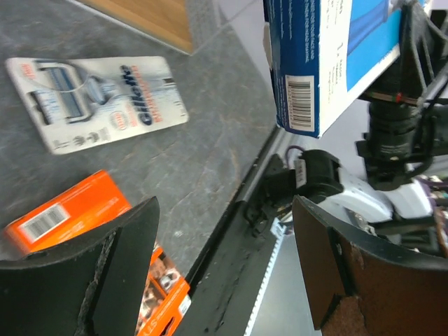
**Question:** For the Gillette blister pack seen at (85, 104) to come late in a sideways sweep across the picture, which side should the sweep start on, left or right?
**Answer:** right

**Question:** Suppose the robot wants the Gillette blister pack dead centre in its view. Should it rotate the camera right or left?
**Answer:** left

